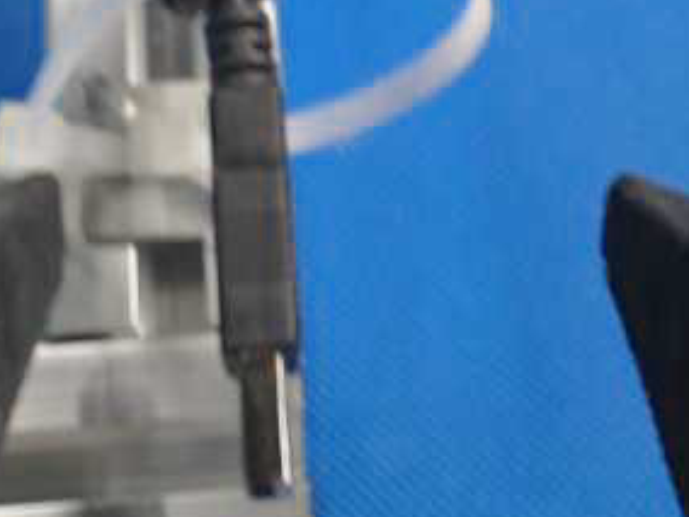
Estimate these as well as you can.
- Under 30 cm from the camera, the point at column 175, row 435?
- yes
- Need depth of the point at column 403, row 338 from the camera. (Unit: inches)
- Approximately 8.0 in.
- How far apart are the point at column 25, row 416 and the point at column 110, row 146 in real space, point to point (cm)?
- Straight line: 3.2 cm.
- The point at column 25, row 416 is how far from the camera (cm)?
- I'd say 17.1 cm.
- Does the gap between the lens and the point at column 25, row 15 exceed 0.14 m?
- yes
